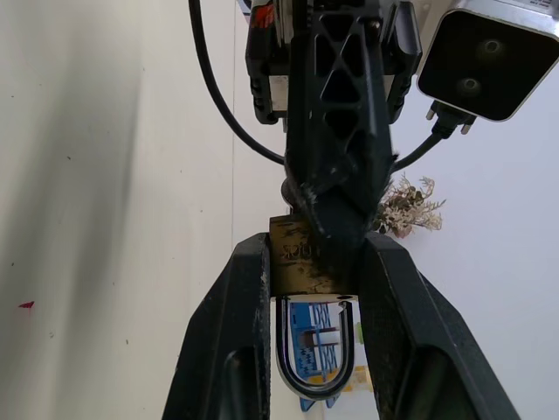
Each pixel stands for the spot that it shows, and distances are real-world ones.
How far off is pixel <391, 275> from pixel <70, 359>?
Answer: roughly 0.174 m
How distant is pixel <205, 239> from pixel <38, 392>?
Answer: roughly 0.201 m
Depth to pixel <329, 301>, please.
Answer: roughly 0.096 m
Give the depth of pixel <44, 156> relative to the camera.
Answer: roughly 0.182 m
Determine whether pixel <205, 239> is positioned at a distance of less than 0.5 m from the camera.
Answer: yep
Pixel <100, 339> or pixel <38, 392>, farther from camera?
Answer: pixel <100, 339>
